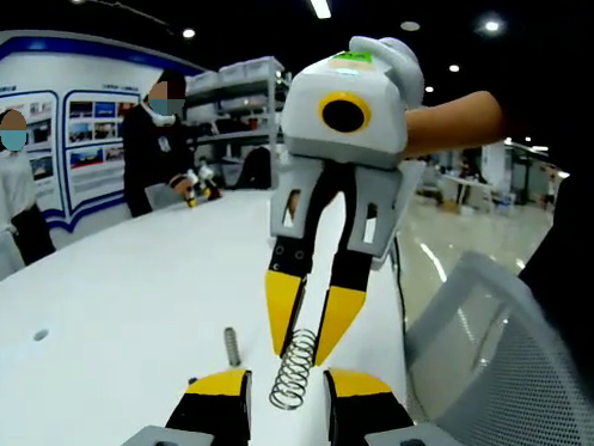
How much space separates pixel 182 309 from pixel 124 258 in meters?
0.370

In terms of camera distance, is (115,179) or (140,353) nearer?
(140,353)

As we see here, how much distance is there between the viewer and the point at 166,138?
4.228 ft

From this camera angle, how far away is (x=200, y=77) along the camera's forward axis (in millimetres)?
2290

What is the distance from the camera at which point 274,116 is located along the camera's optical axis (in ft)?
6.602

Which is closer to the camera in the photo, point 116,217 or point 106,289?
point 106,289

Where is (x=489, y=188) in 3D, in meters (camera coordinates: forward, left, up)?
(4.028, -3.898, 0.824)

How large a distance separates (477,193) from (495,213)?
0.616 m

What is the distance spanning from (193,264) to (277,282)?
1.674 feet

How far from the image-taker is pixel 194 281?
498mm

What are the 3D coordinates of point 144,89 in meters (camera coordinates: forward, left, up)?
(2.146, 1.639, 1.544)

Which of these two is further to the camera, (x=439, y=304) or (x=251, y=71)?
(x=251, y=71)

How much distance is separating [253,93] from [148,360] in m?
2.799

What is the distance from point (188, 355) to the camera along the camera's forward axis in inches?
11.39

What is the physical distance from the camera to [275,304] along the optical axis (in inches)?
5.26

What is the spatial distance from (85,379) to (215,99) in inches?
121.12

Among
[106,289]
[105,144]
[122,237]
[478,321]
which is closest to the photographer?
[478,321]

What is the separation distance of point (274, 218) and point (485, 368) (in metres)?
0.262

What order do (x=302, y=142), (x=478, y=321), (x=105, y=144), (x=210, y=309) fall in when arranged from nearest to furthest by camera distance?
(x=302, y=142) → (x=478, y=321) → (x=210, y=309) → (x=105, y=144)

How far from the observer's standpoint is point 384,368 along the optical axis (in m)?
0.272

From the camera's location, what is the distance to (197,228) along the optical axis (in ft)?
2.923

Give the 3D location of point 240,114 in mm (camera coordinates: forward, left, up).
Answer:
(3571, 830, 1685)

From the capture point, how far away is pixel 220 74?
2.226 m
